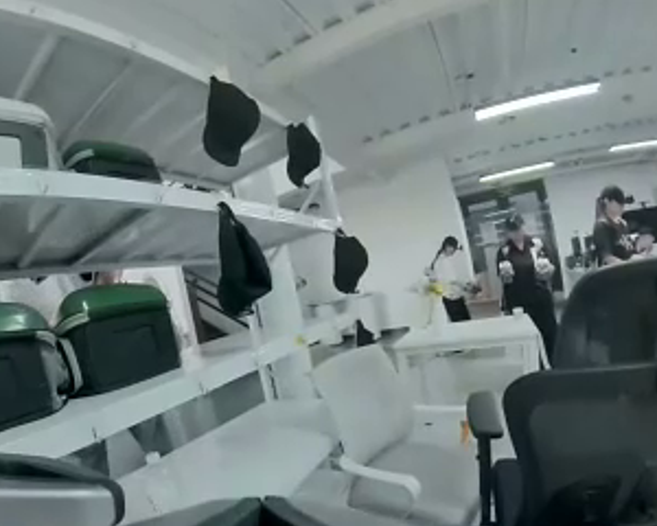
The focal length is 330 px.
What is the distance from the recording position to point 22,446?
0.30m

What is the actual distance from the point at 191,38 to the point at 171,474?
2320 millimetres

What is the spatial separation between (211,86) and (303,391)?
4.929 ft

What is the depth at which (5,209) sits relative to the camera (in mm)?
461

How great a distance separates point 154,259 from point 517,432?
130.5 centimetres

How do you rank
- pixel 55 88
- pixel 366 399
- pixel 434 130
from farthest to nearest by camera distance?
pixel 434 130 → pixel 366 399 → pixel 55 88

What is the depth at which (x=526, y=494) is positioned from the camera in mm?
506

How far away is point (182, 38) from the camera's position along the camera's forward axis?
1759 mm

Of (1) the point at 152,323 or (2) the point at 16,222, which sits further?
(1) the point at 152,323

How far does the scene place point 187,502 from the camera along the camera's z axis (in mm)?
706

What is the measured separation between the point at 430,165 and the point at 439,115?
4.099 feet

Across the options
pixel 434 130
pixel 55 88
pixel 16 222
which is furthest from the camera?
pixel 434 130

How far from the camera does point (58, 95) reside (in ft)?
2.37

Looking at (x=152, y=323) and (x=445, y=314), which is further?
(x=445, y=314)

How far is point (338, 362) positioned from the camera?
1222 mm

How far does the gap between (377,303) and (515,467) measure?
420.1 cm

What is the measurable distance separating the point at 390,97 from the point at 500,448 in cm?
312.1

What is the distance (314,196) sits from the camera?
1629 mm

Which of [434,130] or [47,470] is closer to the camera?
[47,470]

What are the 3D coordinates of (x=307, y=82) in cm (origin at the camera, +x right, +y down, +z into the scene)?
(-13.6, -152.0, 272.1)

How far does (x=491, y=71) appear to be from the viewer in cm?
299.0

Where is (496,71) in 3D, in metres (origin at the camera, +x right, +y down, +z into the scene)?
(1.614, -1.859, 2.988)

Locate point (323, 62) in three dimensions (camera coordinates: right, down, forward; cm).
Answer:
(-0.3, -141.7, 226.8)
